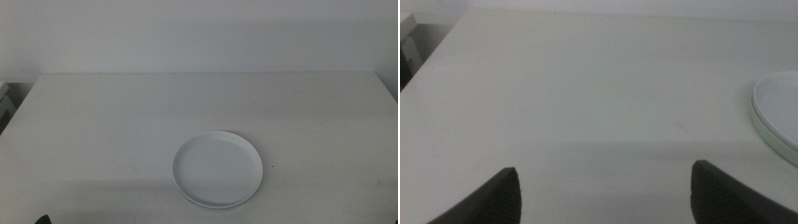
I wonder which is closer to the gripper fingertips, the pale mint green bowl @ [768, 135] or the white bowl @ [780, 103].
A: the white bowl
B: the pale mint green bowl
=> B
